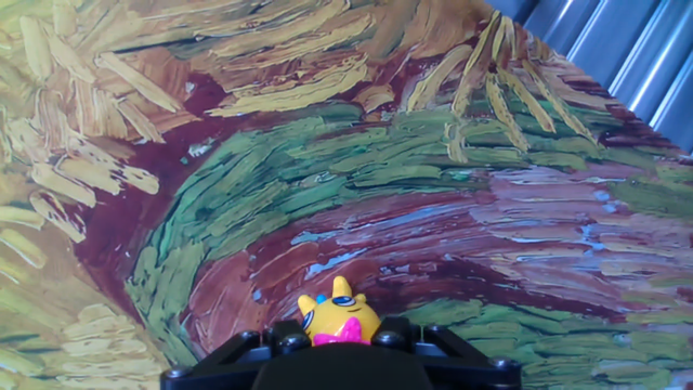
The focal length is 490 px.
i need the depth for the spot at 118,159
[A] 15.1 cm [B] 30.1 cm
[B]
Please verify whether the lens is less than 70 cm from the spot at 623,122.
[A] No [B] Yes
[B]
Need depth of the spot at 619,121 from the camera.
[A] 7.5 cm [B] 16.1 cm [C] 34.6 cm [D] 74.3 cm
[C]
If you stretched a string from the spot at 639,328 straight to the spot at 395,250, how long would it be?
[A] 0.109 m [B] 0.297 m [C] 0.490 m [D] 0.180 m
[D]
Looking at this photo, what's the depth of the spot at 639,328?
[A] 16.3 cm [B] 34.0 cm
[B]
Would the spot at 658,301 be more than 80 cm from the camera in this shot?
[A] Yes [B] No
[B]
